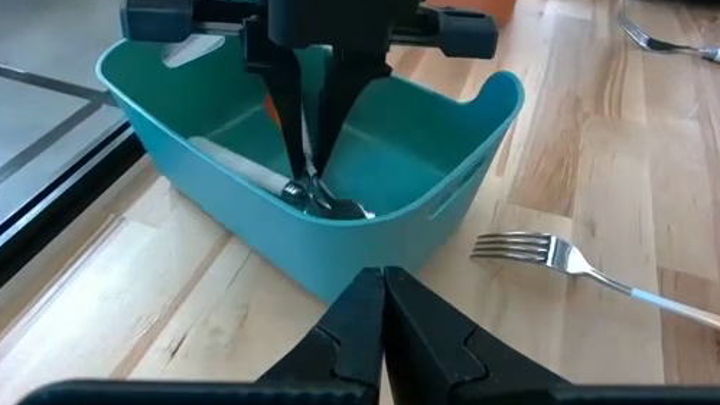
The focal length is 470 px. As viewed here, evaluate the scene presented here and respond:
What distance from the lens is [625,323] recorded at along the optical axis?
22.8 cm

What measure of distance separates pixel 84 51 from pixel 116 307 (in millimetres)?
2459

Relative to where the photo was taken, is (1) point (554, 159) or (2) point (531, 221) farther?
(1) point (554, 159)

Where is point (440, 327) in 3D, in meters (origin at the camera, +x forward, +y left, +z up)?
(0.074, -0.013, -0.020)

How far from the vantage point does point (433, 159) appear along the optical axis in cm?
29.2

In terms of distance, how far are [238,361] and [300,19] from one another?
15.0 centimetres

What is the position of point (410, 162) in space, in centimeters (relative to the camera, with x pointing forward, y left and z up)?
(30.1, -3.2, 2.6)

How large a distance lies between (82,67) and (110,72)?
225.5cm

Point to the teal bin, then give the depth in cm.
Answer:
[448, 182], 18.0 cm

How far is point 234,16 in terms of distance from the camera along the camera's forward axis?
228mm

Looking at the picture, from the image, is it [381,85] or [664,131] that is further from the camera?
[664,131]

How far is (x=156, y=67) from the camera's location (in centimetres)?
28.0

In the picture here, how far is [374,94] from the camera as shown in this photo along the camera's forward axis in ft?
0.968

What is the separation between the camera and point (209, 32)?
0.750 feet

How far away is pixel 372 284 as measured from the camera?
0.093 metres

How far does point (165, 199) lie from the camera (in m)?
0.283

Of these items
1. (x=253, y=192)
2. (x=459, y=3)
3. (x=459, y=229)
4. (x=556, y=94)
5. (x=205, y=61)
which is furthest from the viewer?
(x=459, y=3)

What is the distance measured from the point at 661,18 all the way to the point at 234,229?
47.0cm
